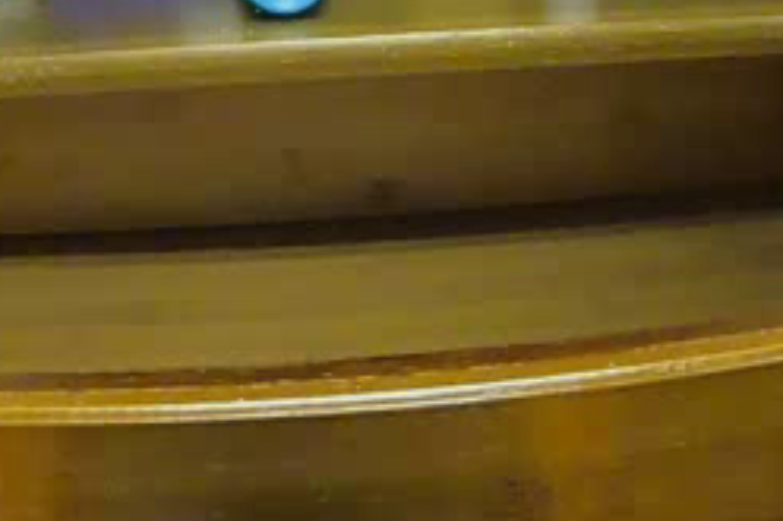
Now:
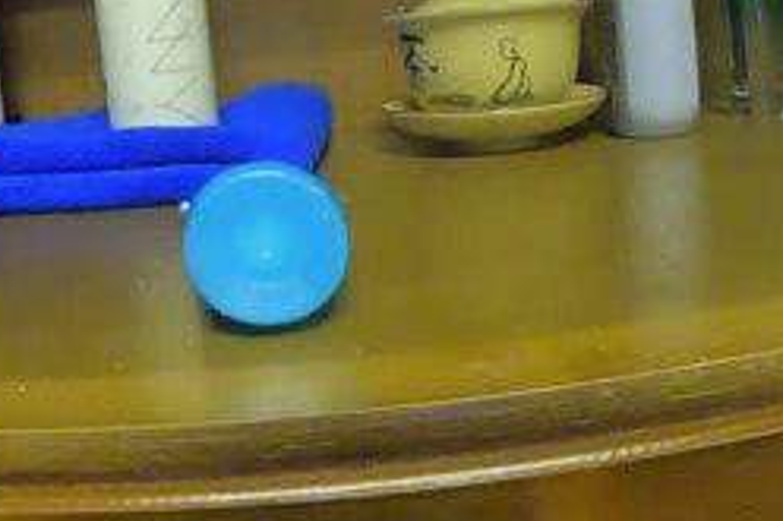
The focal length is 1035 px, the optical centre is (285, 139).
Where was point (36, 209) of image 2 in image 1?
out of view
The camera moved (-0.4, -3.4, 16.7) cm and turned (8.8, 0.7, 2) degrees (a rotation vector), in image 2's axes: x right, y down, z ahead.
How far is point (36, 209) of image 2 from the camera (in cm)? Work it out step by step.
In image 1: out of view, so can't triangulate
Estimated depth ~ 34.3 cm
